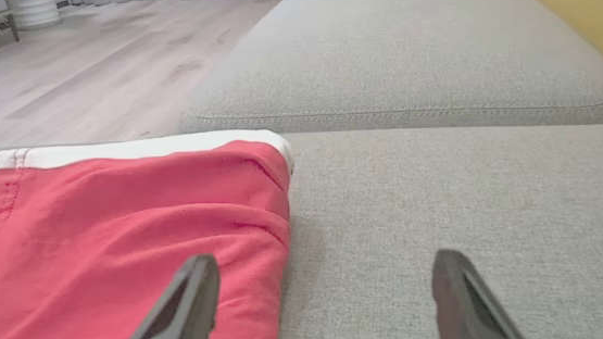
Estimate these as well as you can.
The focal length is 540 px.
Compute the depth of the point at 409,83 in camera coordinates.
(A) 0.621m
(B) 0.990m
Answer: (A)
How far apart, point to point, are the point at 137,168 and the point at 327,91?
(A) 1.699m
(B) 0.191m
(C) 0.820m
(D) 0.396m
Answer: (D)
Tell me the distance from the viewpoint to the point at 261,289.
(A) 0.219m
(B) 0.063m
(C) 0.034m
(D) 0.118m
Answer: (A)
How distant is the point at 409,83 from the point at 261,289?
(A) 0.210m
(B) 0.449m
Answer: (B)
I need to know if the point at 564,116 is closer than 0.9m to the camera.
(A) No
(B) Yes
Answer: (B)
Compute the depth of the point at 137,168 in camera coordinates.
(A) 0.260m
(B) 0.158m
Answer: (A)
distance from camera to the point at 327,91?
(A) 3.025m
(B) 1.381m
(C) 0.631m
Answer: (C)
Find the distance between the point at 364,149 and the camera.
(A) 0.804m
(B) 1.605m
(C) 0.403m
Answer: (C)
